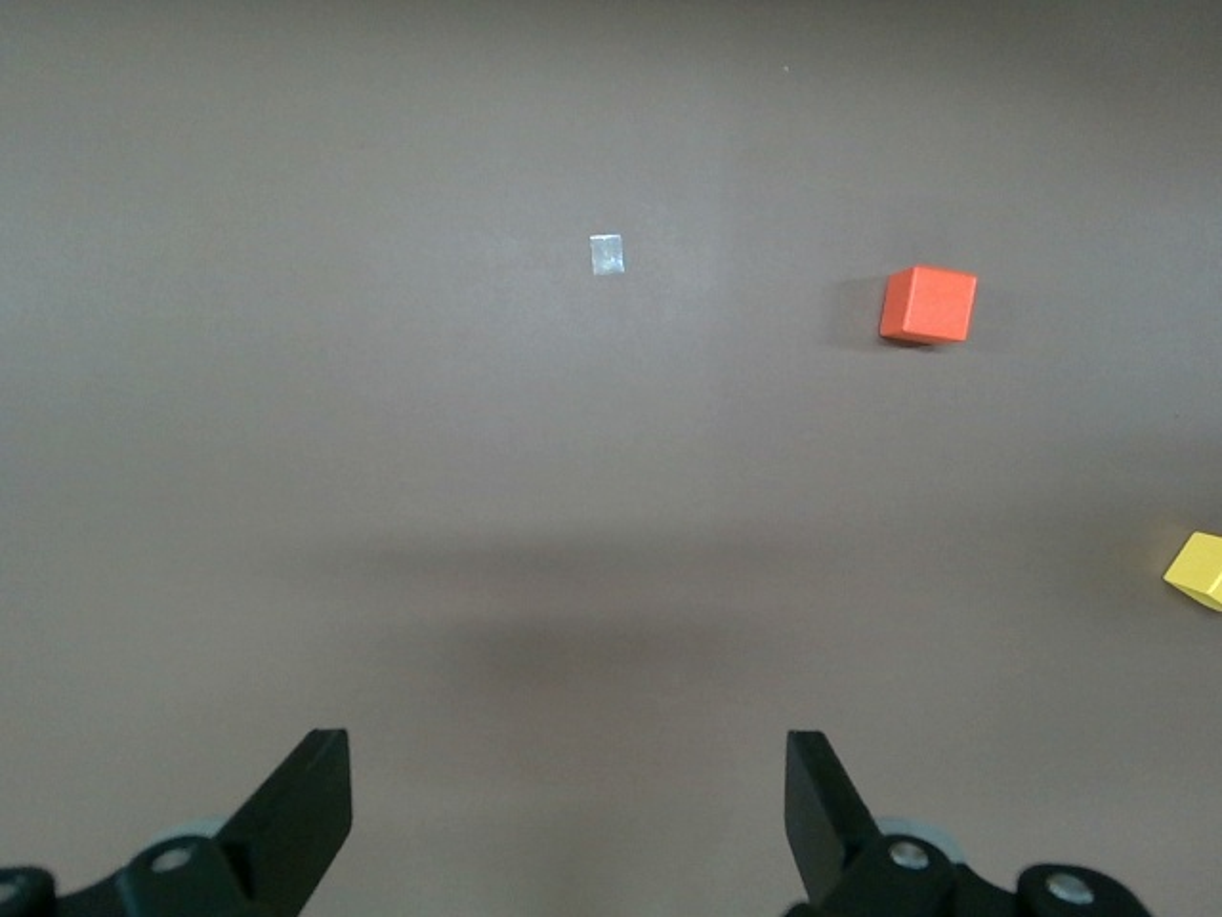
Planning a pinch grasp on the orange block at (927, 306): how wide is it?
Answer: approximately 6.1 centimeters
